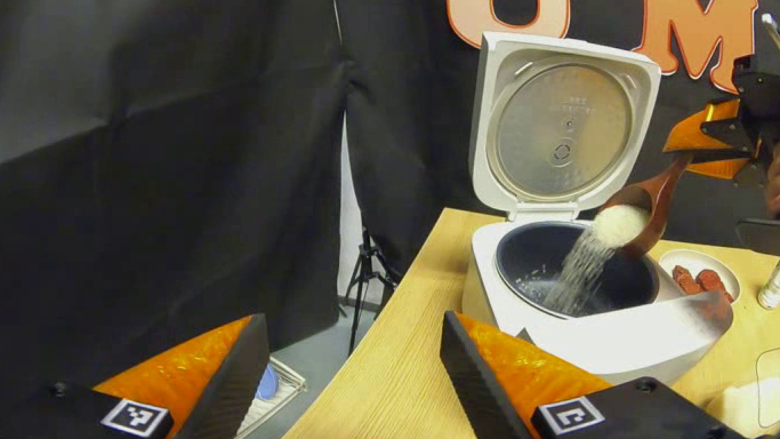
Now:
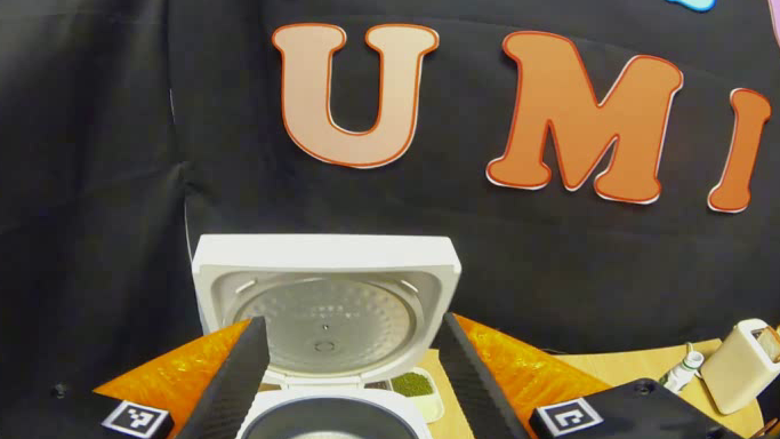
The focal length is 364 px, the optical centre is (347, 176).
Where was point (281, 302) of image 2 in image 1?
[543, 89]
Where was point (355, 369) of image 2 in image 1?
[573, 191]
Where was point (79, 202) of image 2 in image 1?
[262, 84]
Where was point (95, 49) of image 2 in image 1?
out of view
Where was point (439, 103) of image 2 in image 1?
[584, 3]
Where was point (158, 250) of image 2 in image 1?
[321, 146]
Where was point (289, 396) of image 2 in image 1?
[515, 224]
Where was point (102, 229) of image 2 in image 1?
[279, 113]
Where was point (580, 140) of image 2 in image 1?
[695, 38]
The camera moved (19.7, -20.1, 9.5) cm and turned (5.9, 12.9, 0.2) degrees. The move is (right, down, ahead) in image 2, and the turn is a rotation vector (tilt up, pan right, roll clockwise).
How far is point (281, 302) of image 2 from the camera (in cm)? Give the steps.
In image 1: (543, 89)
Lens distortion: too large to triangulate
Depth ≈ 31.7 cm
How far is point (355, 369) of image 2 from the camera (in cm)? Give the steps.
In image 1: (573, 191)
Lens distortion: too large to triangulate
Depth ≈ 38.8 cm
